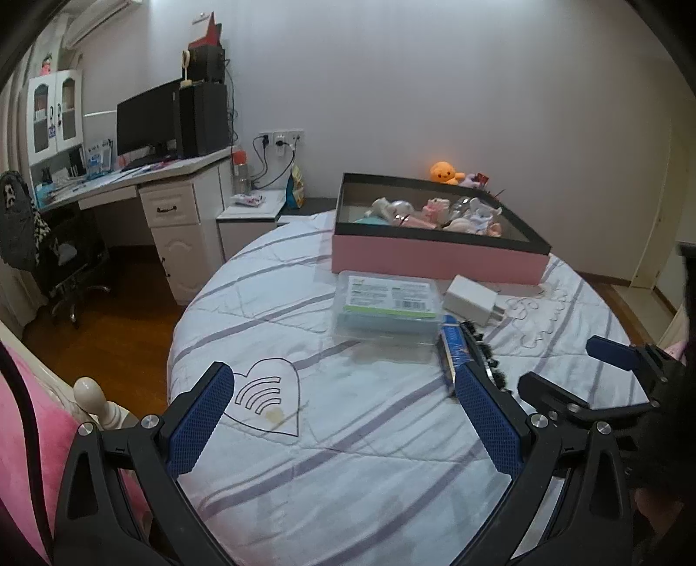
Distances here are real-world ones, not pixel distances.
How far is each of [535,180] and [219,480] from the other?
1884 mm

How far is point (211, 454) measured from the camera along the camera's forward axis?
0.407 ft

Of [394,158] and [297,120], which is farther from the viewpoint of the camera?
[394,158]

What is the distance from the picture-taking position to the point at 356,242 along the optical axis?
268mm

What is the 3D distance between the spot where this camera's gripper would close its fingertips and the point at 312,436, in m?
0.059

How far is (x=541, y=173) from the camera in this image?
1222 mm

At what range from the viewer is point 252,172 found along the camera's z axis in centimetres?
131.9

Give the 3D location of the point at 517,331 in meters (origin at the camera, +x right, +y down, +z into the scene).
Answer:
(0.171, 0.044, 0.219)

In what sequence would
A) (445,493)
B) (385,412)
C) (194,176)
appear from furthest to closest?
(194,176), (385,412), (445,493)

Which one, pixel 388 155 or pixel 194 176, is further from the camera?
pixel 388 155

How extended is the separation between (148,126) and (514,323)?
1714 millimetres

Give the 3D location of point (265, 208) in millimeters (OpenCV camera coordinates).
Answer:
(-353, -359, 1168)

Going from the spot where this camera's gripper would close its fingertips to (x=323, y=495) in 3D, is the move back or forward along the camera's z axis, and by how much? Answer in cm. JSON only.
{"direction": "back", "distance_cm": 1.9}

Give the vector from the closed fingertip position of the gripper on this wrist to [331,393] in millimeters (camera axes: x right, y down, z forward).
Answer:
(-7, 36, 38)

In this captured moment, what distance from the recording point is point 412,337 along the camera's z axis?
202 mm

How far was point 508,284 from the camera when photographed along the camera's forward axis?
0.284 metres

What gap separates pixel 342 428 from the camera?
0.148 metres

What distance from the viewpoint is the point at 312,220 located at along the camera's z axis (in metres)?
0.399

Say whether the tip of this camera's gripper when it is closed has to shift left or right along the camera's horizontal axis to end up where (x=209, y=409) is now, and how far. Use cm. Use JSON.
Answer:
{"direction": "left", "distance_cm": 4.9}

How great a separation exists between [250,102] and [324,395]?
1.466 metres

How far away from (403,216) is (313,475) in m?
0.281

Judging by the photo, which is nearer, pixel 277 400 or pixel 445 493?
pixel 445 493

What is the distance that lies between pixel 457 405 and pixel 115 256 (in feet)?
8.011

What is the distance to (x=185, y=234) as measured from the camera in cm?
98.6

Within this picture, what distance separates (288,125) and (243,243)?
0.653 meters

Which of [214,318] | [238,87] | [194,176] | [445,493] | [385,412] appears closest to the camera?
[445,493]

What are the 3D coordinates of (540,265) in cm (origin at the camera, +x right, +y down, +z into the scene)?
(25.0, -2.6, 27.1)
